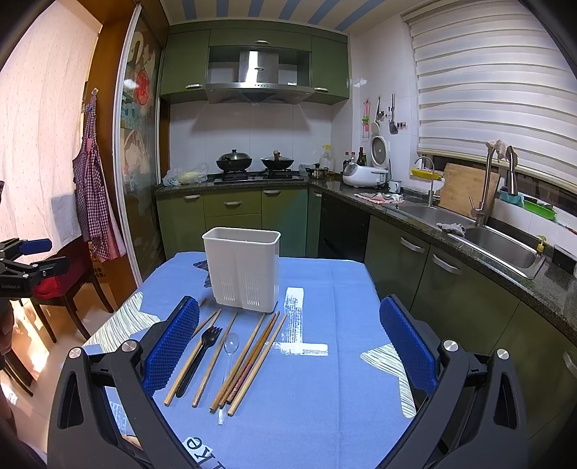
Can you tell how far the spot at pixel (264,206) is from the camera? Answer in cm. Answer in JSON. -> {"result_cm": 183}
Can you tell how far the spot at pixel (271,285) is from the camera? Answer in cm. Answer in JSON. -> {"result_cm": 41}
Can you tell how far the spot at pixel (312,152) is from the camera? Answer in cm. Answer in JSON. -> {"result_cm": 231}
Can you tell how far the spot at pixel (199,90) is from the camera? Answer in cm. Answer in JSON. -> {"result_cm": 148}
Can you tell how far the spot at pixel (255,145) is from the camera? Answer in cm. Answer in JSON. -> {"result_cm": 213}
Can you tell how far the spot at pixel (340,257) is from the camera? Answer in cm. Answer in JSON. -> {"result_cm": 142}
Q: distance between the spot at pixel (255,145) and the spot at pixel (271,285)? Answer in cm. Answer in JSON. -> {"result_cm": 203}
